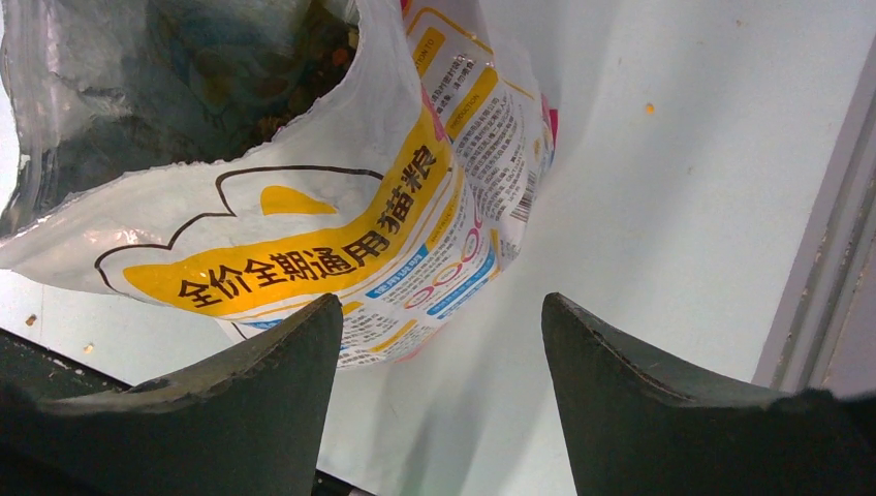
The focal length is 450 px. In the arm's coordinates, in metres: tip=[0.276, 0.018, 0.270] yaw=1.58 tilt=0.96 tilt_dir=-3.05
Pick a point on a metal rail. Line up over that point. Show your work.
Metal rail: at (827, 259)
Going straight down, the gripper lands at: (466, 293)
Gap right in the image: about 0.304 m
Gap up in the image: about 0.021 m
Image right, in the arm's axes = (cos(yaw), sin(yaw)) = (cos(1.58), sin(1.58)) = (-0.009, 1.000)
Image up, in the arm's axes = (-sin(yaw), cos(yaw)) = (-1.000, -0.009)
Move = gap right * image right + gap up * image up = 0.304 * (-0.009, 1.000) + 0.021 * (-1.000, -0.009) = (-0.024, 0.304) m
New position = tip + move = (0.276, 0.018) + (-0.024, 0.304) = (0.252, 0.322) m
Distance to move = sqrt((-0.024)^2 + 0.304^2) = 0.305 m
Lined up before moving (within 0.02 m)? 0.305 >= 0.02, so no
